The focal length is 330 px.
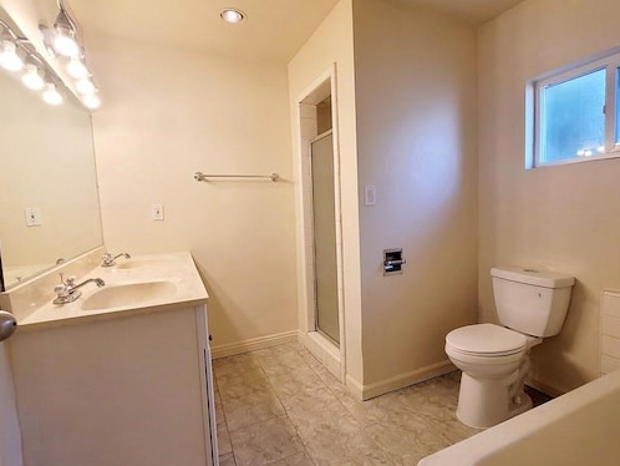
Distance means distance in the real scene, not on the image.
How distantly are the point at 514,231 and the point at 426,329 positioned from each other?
0.82 m

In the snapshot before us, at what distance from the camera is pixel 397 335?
193 cm

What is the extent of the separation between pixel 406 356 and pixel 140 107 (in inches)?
94.7

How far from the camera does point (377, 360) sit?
6.20 ft

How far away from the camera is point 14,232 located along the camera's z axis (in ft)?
3.91

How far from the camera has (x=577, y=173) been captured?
1545 mm

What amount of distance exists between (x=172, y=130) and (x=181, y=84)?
1.10 ft

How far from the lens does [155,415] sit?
45.1 inches

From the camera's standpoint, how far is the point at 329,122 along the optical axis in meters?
2.87

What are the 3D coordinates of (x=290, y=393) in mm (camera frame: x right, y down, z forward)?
(-105, 993, 2036)

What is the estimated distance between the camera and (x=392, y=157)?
1.86m

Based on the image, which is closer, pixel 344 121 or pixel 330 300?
pixel 344 121

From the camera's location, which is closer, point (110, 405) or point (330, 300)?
point (110, 405)

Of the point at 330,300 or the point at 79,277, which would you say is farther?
the point at 330,300

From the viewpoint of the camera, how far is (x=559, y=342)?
1.67 meters

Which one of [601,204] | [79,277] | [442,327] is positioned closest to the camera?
[601,204]

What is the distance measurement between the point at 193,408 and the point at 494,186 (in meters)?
2.01

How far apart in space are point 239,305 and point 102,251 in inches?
38.8

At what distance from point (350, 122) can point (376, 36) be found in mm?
489

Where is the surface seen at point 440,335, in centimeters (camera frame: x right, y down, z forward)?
(86, 67, 205)

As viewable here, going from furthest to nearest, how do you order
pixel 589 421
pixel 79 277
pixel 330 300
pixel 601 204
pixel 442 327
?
pixel 330 300, pixel 442 327, pixel 79 277, pixel 601 204, pixel 589 421

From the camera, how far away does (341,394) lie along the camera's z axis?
1968mm

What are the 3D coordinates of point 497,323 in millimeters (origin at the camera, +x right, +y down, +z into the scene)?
(1237, 592, 2012)
